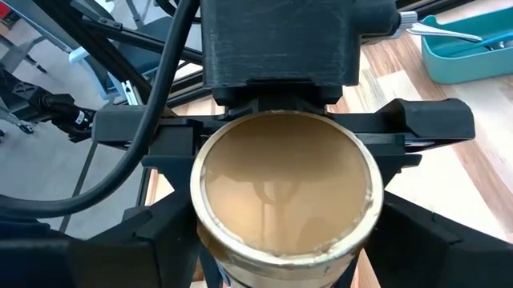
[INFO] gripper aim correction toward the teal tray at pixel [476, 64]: 27.7cm to the right, 3.6cm up
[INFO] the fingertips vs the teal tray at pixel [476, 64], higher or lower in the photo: lower
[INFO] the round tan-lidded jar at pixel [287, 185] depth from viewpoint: 8.3cm
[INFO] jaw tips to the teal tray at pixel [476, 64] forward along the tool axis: 26.0cm
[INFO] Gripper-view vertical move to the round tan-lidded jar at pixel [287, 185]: up
